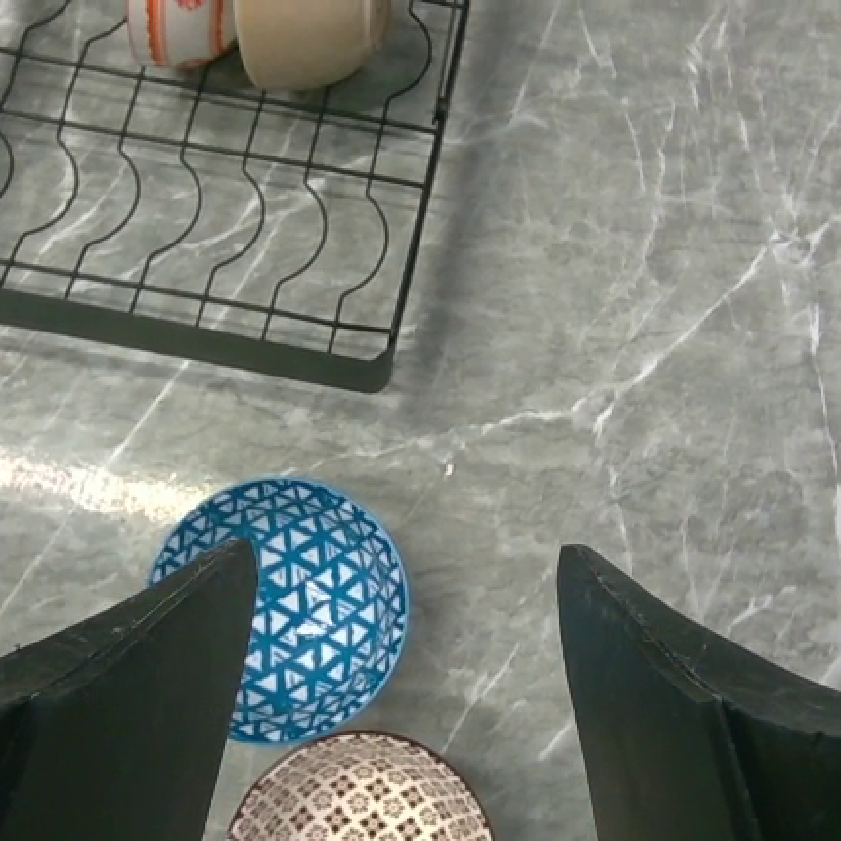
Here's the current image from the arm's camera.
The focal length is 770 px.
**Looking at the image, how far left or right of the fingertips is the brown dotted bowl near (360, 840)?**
2.7 cm to the left.

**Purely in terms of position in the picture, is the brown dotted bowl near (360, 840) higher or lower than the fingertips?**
The brown dotted bowl near (360, 840) is lower in the picture.

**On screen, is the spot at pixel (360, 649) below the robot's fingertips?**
Yes.

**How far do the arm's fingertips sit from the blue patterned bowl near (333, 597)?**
I'd put it at 24.8 cm.

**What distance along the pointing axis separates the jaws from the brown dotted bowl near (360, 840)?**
About 1.3 cm.

